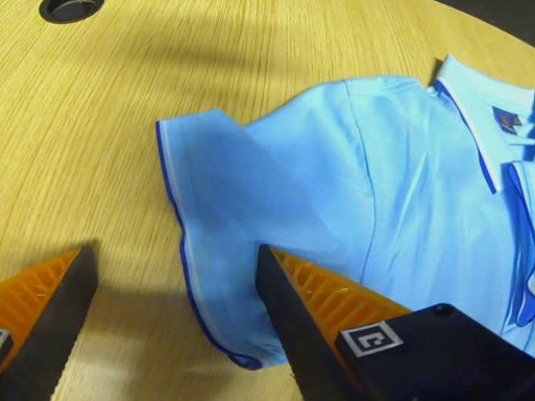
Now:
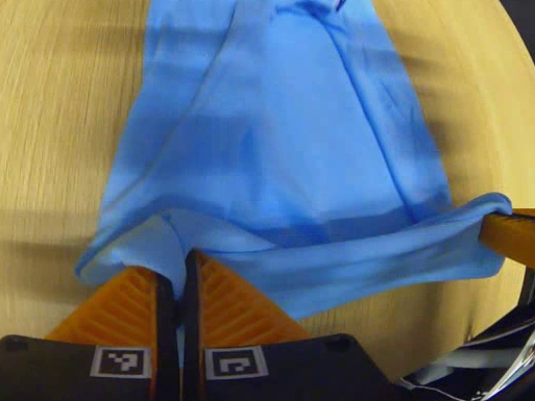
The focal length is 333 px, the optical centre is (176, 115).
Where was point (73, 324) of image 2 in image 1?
on the gripper
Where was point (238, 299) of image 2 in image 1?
on the gripper
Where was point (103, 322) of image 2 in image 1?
on the gripper
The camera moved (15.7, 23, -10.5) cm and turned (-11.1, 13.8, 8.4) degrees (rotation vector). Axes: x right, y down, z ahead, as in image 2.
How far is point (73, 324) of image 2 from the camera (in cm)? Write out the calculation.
In image 1: it moves with the camera, so can't triangulate
Depth ≈ 8.2 cm
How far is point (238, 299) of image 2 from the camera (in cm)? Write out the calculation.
In image 1: it moves with the camera, so can't triangulate
Depth ≈ 9.9 cm
